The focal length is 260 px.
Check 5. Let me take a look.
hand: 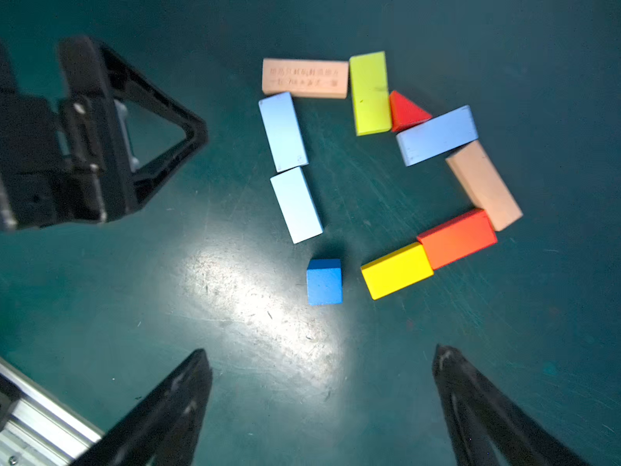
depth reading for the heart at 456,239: 22.4 cm
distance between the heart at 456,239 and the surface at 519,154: 9.5 cm
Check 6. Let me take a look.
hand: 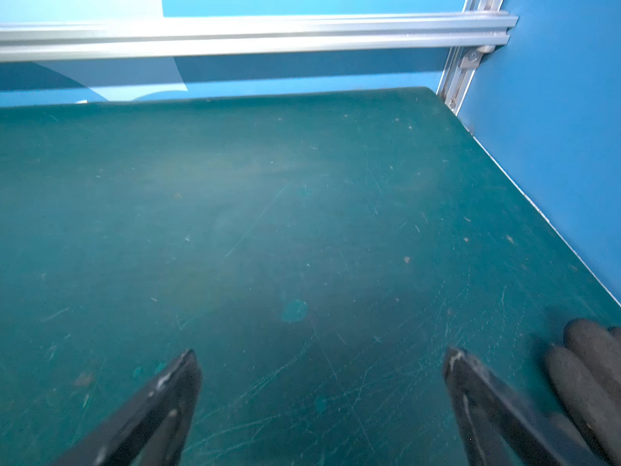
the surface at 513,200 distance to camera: 27.2 cm
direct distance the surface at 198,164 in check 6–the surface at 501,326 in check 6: 32.1 cm
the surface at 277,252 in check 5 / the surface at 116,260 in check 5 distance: 16.2 cm
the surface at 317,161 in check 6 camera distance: 30.9 cm
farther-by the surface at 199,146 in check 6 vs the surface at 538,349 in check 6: 14.5 cm
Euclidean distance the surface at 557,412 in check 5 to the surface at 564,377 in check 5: 3.4 cm
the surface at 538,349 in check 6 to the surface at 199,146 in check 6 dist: 37.2 cm
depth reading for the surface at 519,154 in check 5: 23.0 cm
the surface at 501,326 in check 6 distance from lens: 18.8 cm
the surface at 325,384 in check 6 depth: 16.4 cm
